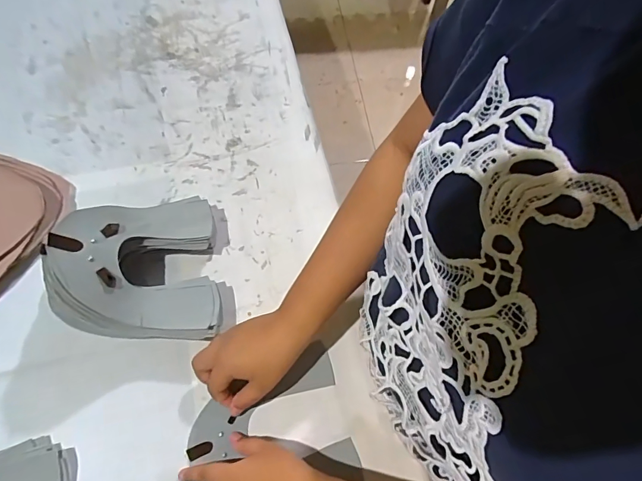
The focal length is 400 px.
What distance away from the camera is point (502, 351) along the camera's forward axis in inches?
7.14

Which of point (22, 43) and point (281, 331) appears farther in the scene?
point (22, 43)

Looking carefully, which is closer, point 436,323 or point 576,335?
point 576,335

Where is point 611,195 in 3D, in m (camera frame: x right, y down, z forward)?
(0.108, -0.016, 0.150)

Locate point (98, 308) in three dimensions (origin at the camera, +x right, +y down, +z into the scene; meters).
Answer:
(-0.216, 0.066, 0.387)

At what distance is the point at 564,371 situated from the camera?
16.0 centimetres

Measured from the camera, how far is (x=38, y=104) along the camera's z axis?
1.948ft

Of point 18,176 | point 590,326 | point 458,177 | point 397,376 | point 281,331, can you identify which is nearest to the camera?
point 590,326

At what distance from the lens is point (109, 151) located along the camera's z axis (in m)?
0.564

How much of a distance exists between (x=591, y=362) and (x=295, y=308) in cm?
26.7

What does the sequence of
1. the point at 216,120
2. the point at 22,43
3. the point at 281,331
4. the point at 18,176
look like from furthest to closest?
the point at 22,43 > the point at 216,120 > the point at 18,176 > the point at 281,331

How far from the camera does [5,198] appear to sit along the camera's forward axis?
0.473 m

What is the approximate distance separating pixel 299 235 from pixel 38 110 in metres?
0.428

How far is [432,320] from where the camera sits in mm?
216

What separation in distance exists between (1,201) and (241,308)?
12.01 inches

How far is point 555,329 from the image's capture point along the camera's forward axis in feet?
0.544

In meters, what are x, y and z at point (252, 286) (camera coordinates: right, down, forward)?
(-0.083, 0.056, 0.482)

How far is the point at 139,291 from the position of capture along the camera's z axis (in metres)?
0.418

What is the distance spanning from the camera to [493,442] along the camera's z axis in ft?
0.589

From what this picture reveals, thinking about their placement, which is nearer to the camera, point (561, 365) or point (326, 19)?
point (561, 365)

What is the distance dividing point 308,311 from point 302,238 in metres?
0.149

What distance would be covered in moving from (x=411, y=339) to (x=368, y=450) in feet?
0.662

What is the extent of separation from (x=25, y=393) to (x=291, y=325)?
0.294 meters
